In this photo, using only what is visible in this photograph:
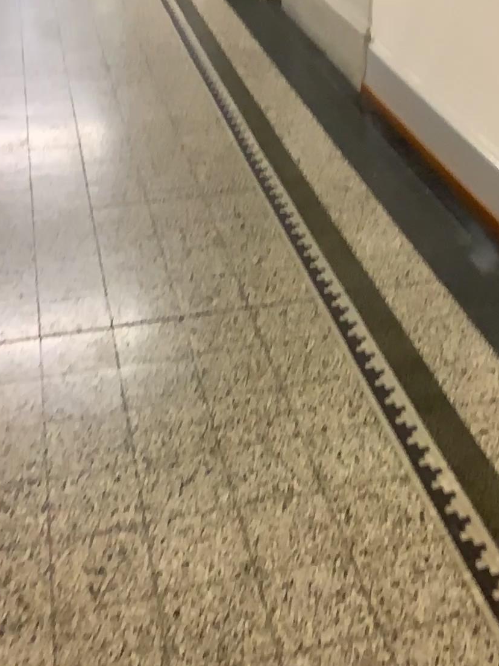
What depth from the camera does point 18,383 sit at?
2.57 meters

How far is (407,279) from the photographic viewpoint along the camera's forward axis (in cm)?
296

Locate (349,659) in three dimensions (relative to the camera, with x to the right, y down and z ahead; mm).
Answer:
(185, 603, 1803)

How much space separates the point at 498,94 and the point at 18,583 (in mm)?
2161

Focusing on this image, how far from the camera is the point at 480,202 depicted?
11.0 ft

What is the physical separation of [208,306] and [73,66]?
94.8 inches

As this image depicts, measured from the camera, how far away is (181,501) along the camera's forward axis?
2173 mm

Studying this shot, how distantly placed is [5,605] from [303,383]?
3.10ft

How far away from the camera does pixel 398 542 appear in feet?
6.72

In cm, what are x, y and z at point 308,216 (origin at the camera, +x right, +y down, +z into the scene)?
(21, -41, 335)

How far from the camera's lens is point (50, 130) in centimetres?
409

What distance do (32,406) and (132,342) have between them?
358mm

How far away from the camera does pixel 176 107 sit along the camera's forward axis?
4.29 m

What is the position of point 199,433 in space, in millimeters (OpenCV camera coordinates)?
(-121, 244, 2371)

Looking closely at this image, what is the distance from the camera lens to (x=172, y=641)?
185cm

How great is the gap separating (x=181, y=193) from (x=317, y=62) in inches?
63.9

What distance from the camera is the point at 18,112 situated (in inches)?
168
